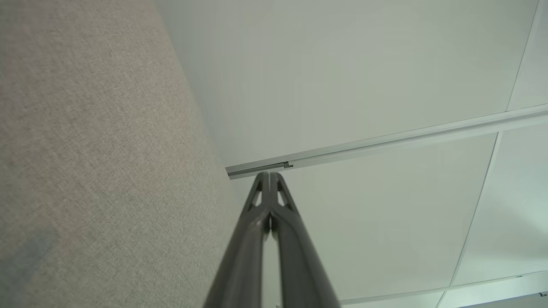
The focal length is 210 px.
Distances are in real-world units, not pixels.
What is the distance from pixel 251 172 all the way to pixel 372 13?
61.7 cm

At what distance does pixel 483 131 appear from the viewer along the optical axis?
708 mm

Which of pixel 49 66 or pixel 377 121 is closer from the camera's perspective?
pixel 49 66

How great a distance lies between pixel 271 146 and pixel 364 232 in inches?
24.07

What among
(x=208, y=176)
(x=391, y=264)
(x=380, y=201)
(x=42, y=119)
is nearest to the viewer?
(x=42, y=119)

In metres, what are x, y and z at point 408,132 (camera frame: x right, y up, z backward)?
(0.460, 0.105, -0.710)

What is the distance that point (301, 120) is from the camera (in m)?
0.69

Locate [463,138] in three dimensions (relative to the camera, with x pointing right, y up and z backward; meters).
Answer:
(0.675, 0.088, -0.725)

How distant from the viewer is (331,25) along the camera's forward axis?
558 millimetres

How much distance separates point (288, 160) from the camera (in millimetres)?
777

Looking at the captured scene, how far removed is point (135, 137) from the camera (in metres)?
0.20

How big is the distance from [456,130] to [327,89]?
0.49 m

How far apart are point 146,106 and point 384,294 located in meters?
1.50

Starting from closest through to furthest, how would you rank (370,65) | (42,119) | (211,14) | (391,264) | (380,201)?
(42,119), (211,14), (370,65), (380,201), (391,264)

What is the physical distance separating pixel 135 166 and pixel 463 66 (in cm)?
85.8

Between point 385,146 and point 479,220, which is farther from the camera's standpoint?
point 479,220

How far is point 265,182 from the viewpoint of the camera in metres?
0.10

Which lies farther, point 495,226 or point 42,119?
point 495,226

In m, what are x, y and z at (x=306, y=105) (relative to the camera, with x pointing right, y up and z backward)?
(0.105, 0.184, -0.668)

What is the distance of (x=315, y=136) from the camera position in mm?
725

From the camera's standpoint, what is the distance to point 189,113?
326 mm

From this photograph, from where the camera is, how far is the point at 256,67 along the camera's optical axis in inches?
23.99

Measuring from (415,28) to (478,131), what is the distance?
17.54 inches
